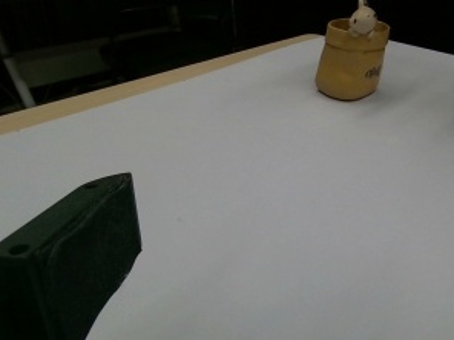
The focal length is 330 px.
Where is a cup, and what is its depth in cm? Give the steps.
Pixel: (352, 65)
Edges: (320, 52), (382, 65)
Size in pixels = √((382 − 320)² + (65 − 52)²) = 63 px
Actual size ≈ 7.4 cm
Depth = focal length × actual size / size in pixels = 330 × 7.4 / 63 = 38.8 cm
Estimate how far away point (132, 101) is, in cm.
39.4
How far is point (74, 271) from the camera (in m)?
0.06
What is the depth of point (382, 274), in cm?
20.5
